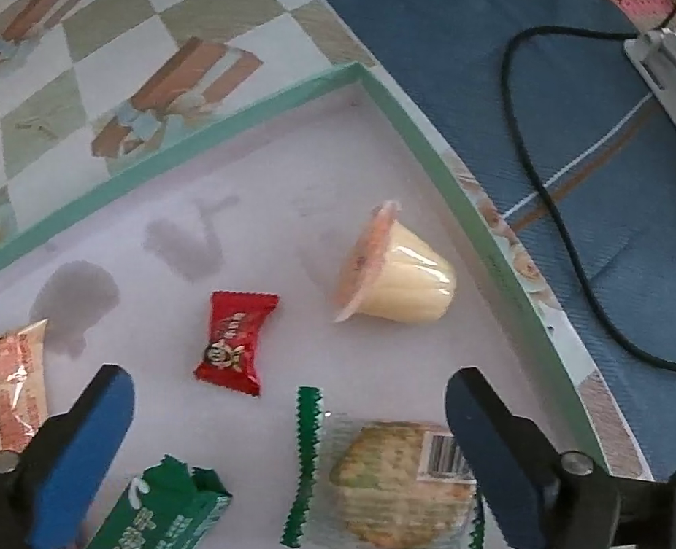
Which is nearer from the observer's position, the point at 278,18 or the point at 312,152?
the point at 312,152

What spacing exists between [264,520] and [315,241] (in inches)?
4.83

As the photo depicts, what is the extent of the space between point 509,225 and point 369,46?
122 mm

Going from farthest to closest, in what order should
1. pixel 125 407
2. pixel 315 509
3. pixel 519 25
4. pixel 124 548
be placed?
pixel 519 25, pixel 315 509, pixel 124 548, pixel 125 407

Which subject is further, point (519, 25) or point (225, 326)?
point (519, 25)

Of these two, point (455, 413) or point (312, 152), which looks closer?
point (455, 413)

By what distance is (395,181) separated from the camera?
20.0cm

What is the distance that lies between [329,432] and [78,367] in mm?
122

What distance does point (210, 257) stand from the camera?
196 millimetres

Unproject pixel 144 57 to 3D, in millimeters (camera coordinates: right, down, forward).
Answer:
(-115, -131, 230)

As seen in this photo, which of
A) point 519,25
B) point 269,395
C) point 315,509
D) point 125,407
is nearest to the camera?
point 125,407

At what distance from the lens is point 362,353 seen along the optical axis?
0.598ft

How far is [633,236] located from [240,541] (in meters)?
0.23

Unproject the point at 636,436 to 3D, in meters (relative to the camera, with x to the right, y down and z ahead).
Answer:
(0.142, 0.077, 0.168)

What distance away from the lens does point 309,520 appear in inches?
6.14

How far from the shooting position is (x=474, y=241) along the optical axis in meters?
0.18

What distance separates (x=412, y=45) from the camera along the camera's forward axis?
22.3cm

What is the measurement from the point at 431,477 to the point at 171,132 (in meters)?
0.20

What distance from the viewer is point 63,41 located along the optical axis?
24.3cm

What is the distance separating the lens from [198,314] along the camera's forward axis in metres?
0.19

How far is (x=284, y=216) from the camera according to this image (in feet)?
0.65

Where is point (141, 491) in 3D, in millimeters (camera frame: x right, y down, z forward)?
(-66, 77, 132)

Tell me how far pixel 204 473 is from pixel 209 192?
0.415ft
